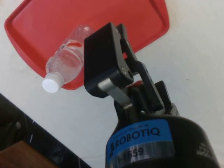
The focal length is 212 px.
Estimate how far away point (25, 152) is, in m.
0.963
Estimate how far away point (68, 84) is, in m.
0.647
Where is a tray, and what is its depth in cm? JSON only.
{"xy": [42, 21], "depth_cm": 54.3}
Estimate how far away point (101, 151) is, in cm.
83.3
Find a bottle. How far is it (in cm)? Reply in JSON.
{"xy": [68, 59], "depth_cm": 39.6}
